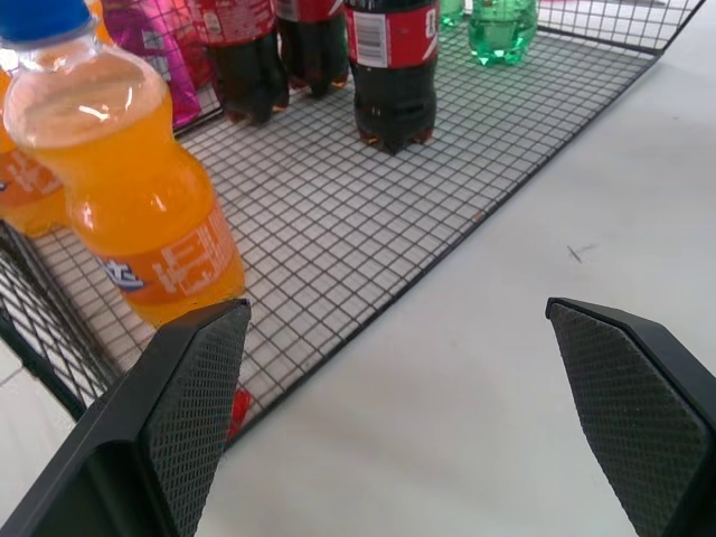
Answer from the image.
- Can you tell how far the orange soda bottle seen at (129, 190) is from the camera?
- 17.0 cm.
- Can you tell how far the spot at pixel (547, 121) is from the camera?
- 33.6 cm.
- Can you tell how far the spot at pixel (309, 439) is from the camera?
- 18.5 cm.
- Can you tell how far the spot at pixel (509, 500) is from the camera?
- 16.0 cm.
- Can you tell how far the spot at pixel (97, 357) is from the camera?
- 22.8 cm.
